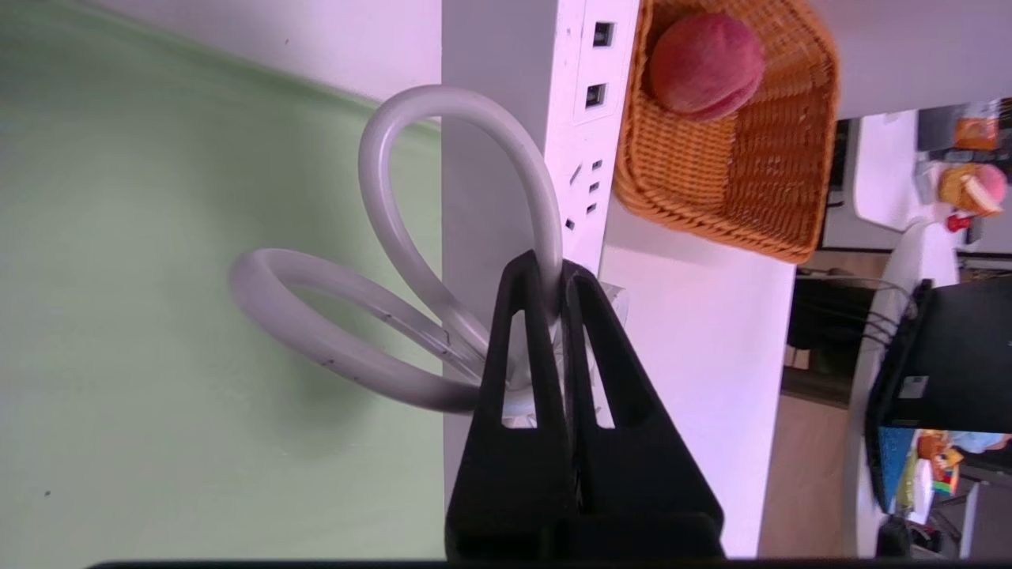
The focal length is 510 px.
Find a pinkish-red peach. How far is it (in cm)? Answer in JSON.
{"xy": [706, 65], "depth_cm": 34.1}
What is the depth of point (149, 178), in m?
0.205
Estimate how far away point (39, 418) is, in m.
0.189
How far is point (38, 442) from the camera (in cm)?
19.0
